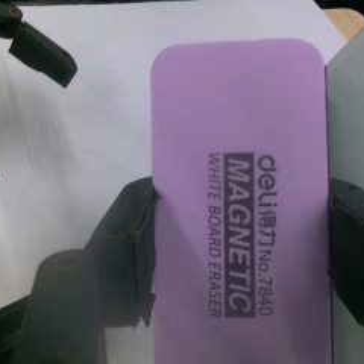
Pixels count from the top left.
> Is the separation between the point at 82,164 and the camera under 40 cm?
yep
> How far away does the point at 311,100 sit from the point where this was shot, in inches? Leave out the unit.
3.1
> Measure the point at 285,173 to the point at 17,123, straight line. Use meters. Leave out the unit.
0.248
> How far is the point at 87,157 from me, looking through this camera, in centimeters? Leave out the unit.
26.1
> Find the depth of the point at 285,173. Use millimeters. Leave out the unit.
80
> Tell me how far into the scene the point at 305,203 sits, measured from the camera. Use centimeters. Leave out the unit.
8.0
